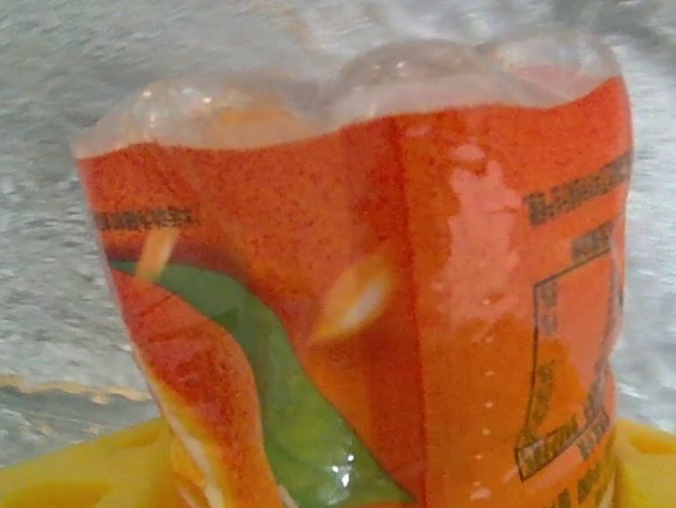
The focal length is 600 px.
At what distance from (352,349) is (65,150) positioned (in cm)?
10.8

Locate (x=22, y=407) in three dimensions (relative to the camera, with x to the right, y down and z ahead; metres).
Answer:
(-0.074, 0.036, 0.149)

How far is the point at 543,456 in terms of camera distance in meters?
0.06

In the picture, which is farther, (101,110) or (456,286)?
(101,110)

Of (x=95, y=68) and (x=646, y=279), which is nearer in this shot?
(x=95, y=68)

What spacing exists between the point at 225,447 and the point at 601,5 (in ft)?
0.59

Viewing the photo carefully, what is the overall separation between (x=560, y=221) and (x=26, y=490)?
0.224ft

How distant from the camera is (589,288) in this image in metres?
0.07

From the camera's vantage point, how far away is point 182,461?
0.07 meters

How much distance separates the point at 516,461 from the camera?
0.198 ft

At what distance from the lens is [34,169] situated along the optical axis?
139mm

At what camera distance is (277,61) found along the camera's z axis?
15.1 centimetres

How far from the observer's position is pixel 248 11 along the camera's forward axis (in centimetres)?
14.6

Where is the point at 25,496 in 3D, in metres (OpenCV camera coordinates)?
(-0.036, 0.028, 0.074)

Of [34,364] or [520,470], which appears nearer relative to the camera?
[520,470]

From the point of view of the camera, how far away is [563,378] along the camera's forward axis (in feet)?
0.21
